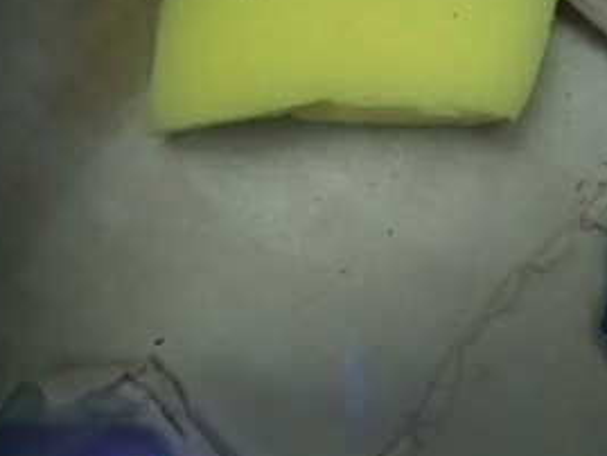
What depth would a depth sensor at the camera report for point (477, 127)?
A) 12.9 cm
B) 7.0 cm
A) 12.9 cm
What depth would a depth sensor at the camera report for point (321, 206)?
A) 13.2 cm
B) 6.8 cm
A) 13.2 cm
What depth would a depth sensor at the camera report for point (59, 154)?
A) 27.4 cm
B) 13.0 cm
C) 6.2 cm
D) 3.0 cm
B) 13.0 cm
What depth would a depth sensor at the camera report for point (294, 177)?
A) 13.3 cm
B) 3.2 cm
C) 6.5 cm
A) 13.3 cm
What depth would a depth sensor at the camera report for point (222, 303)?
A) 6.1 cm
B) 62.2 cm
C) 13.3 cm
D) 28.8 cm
C) 13.3 cm
